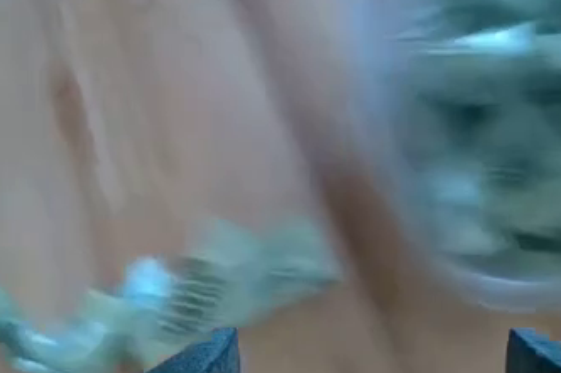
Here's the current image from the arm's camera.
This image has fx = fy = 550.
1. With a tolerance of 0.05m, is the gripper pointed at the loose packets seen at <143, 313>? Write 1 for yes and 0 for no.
0
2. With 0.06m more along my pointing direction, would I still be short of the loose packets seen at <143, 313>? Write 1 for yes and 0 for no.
1
